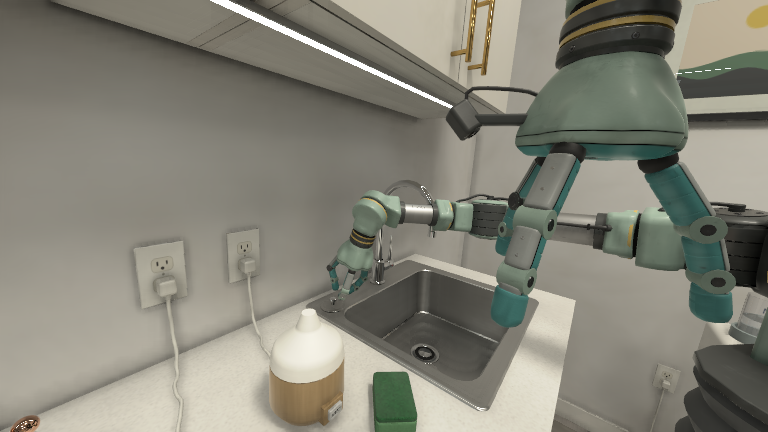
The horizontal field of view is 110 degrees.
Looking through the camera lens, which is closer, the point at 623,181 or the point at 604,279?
the point at 623,181

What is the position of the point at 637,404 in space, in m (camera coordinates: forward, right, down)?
(1.306, 1.214, 0.903)

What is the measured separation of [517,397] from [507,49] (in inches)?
35.74

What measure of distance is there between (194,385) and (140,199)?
34.0 cm

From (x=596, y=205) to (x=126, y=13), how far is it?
1684 mm

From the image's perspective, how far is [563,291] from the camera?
4.727 feet

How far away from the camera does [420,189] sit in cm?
78.3

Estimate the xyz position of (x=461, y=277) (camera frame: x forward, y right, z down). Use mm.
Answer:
(1023, 291, 231)

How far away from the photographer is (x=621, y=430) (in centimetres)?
134.5

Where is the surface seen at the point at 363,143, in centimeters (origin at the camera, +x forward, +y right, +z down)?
(87.8, -6.6, -23.4)

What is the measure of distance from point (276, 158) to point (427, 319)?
0.79 metres

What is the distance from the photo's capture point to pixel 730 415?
29.1 centimetres

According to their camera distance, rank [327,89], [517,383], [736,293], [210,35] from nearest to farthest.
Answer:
[210,35] → [517,383] → [327,89] → [736,293]

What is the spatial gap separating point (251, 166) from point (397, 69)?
376 millimetres

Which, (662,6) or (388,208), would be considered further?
(388,208)

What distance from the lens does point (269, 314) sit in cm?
71.0

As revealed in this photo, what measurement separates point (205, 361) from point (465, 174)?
1.44 metres

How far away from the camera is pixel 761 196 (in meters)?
1.01

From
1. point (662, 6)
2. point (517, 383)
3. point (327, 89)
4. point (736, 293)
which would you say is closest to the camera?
point (662, 6)

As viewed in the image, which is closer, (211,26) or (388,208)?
(211,26)

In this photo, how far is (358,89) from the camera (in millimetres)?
708

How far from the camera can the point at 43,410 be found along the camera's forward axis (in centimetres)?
42.1

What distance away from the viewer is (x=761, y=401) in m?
0.28
